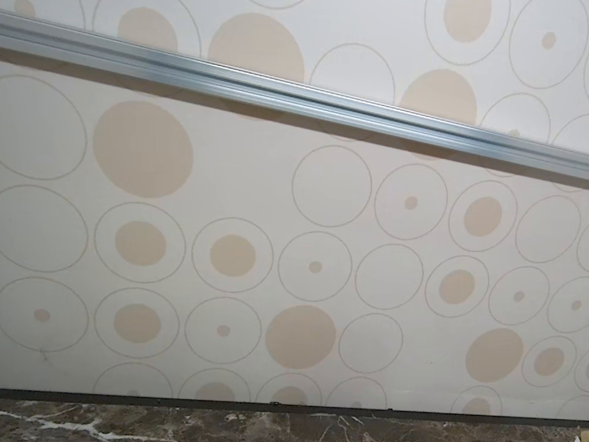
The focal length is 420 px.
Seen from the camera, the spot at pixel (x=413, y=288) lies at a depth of 61.0 centimetres.
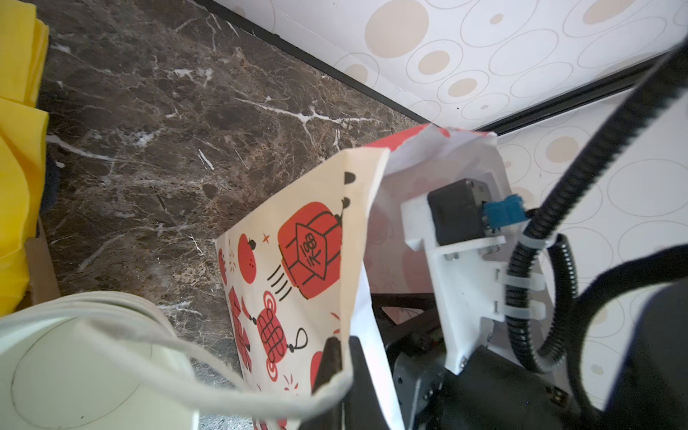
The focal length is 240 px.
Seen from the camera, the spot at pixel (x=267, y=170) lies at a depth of 33.7 centimetres.
